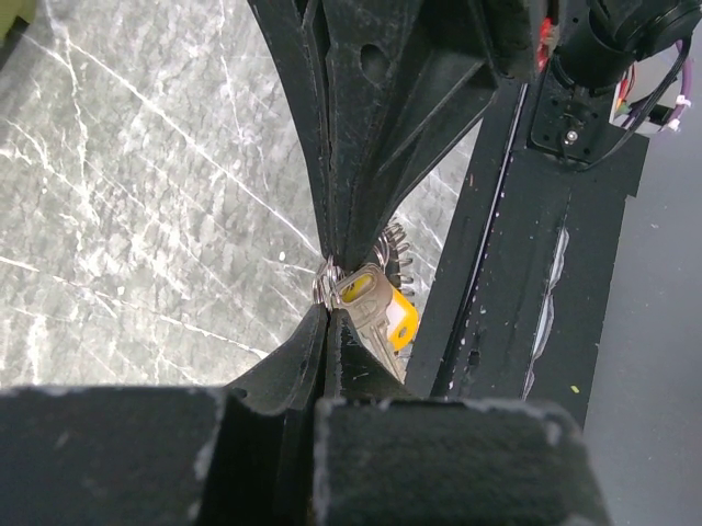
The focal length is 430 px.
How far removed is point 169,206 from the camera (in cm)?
38.8

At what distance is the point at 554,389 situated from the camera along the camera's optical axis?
36.0 cm

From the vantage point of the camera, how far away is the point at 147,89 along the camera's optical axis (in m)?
0.413

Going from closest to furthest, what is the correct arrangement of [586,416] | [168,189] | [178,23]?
1. [586,416]
2. [168,189]
3. [178,23]

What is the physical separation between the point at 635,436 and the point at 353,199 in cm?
36.8

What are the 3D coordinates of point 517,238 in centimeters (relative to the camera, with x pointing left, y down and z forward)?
(-15.3, -2.5, 39.0)

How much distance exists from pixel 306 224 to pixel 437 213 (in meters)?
0.120

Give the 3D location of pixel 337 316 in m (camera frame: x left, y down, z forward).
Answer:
(0.004, 0.016, 0.133)

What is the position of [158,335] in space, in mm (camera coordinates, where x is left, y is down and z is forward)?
(163, 60, 364)

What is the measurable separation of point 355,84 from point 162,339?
1.070 feet

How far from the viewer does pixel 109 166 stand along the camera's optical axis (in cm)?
39.5

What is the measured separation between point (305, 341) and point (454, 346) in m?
0.285

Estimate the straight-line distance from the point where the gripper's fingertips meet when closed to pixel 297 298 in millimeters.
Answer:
229

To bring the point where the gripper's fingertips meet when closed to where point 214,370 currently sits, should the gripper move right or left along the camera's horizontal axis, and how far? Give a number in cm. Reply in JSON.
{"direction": "left", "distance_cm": 10.7}

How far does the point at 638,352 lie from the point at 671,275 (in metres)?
0.080

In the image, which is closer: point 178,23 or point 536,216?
point 536,216

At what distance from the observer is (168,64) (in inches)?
16.53

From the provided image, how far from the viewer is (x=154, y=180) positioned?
39.3 cm

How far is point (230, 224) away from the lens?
0.387 meters

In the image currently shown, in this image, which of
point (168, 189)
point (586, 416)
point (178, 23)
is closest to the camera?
point (586, 416)

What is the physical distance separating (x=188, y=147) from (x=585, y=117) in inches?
14.94

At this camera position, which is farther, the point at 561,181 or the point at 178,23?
the point at 178,23

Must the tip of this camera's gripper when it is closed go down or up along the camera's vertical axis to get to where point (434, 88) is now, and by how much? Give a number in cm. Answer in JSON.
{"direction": "up", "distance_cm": 6.8}

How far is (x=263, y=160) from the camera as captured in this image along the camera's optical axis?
401mm

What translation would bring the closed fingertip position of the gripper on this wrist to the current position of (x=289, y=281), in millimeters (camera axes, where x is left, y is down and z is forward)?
(47, -4, 228)

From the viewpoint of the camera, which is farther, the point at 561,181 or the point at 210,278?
the point at 561,181

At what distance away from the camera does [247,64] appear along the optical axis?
0.423 metres
